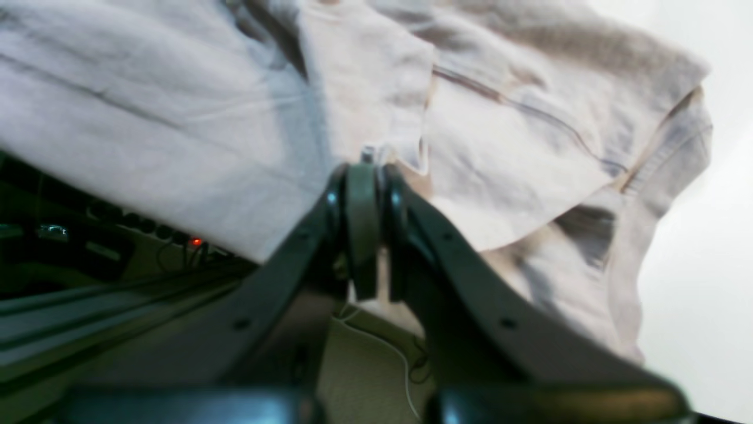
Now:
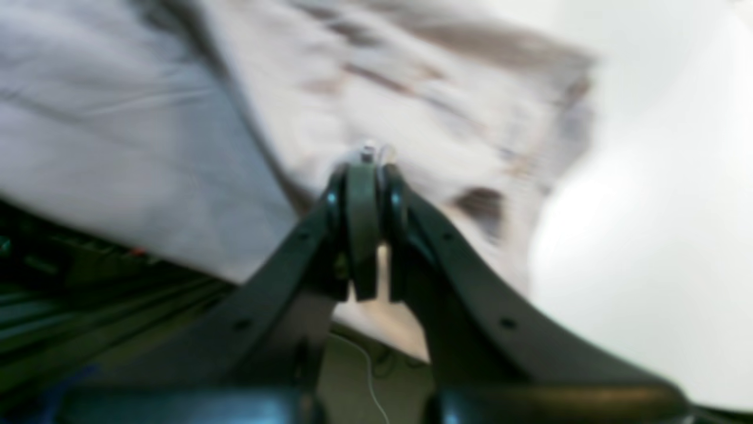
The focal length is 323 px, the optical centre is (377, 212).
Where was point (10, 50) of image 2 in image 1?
[108, 54]
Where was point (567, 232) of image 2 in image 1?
[679, 259]
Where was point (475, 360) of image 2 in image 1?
on the gripper
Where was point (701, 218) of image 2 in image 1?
out of view
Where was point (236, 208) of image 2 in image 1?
hidden
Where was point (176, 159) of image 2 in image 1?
[262, 166]
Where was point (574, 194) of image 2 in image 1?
[688, 215]
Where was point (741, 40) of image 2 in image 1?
out of view
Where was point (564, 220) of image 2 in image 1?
[676, 245]
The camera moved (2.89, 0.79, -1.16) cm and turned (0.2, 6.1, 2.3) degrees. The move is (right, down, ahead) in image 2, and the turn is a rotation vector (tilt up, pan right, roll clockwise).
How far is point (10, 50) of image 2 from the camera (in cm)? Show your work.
In image 1: (108, 54)
Lens distortion: too large to triangulate
Depth ≈ 15.7 cm
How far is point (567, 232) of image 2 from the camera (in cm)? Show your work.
In image 1: (679, 259)
Lens distortion: small
Without the rotation = (679, 259) rotated by (-0.2, -6.1, -2.3) degrees = (622, 246)
Parallax in x = 622 − 567 = 55 px
Pixels from centre = 622 − 377 = 245 px
Depth = (focal length × move right − pixels from centre × move ahead) ÷ parallax = (323 × 2.89 − 245 × (-1.16)) ÷ 55 = (933.47 − (-284.2)) ÷ 55 = 1217.67 ÷ 55 = 22.1 cm
